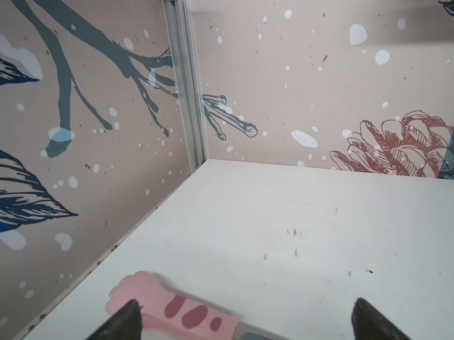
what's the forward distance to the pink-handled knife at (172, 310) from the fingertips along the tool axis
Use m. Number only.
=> 0.060
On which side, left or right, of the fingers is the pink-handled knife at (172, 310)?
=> left
